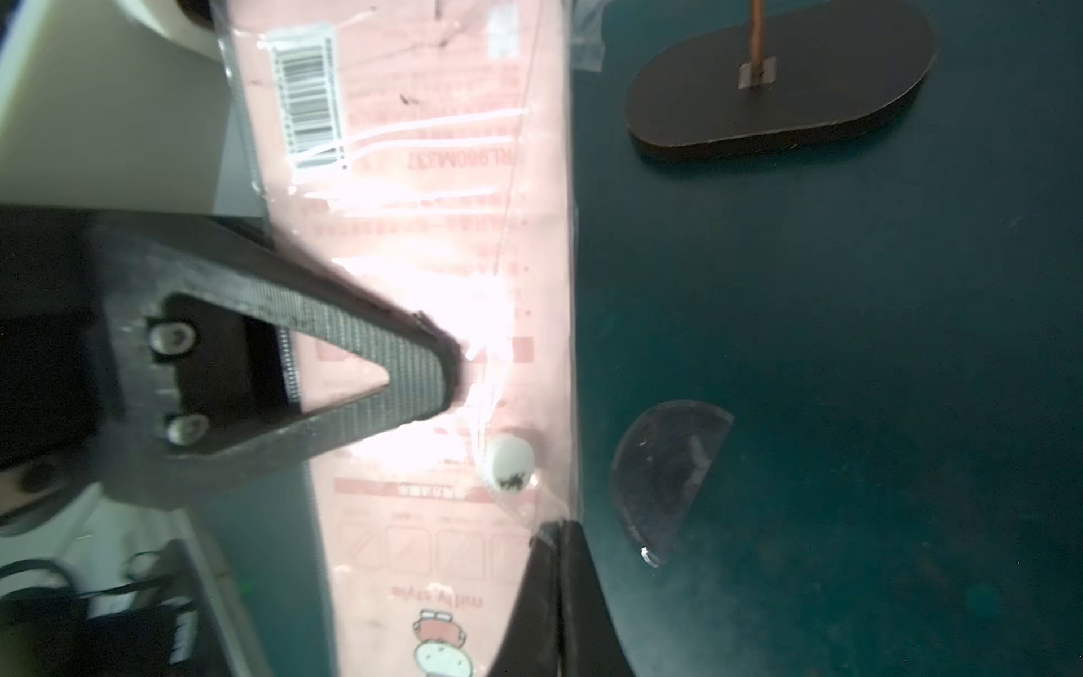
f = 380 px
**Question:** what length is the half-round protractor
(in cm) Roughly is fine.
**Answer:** Approx. 9 centimetres

